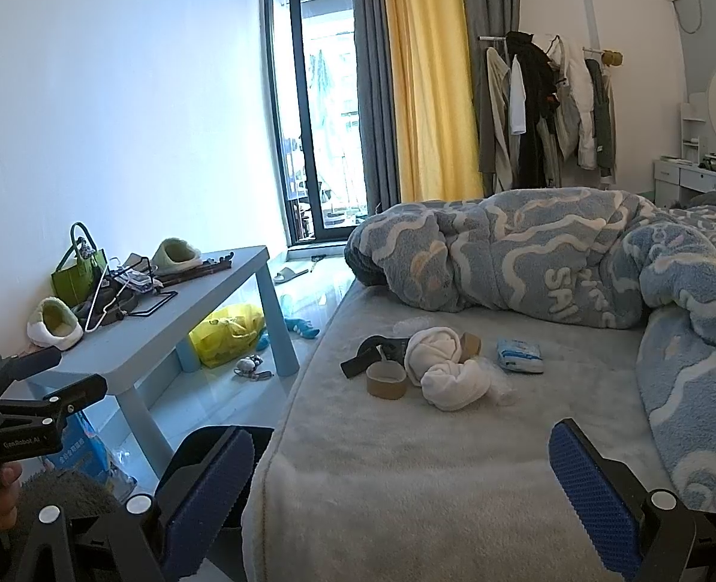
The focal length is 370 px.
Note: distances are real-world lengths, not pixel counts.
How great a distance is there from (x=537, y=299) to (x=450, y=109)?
5.885 ft

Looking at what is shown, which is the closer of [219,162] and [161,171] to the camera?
[161,171]

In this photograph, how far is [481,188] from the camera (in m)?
2.046

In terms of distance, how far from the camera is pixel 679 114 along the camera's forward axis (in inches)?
63.16

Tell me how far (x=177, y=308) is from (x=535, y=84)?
1.941 meters

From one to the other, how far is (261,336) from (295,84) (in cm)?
185.1

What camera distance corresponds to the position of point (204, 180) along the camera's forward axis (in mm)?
1665

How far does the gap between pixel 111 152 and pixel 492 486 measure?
141.8cm

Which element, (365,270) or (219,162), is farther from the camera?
(219,162)

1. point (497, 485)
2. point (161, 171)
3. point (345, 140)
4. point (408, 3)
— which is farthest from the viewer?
point (345, 140)

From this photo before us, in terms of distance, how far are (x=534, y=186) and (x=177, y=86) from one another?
1896 mm

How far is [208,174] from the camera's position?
5.541 ft

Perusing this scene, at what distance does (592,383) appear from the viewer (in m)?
0.358

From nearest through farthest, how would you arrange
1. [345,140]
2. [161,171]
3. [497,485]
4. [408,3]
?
[497,485]
[161,171]
[408,3]
[345,140]

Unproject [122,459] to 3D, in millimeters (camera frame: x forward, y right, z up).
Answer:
(922, -782, -514)

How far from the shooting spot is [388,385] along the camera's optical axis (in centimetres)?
38.0

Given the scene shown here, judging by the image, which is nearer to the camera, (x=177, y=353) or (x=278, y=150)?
(x=177, y=353)

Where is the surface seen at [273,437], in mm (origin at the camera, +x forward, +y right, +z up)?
(376, -97, -158)

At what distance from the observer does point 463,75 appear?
181.9cm

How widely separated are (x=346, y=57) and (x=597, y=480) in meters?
2.755

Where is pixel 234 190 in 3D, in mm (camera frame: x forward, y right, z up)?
(1959, -708, 572)

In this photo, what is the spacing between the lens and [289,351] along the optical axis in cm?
127.3

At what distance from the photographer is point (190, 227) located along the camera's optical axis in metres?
1.560
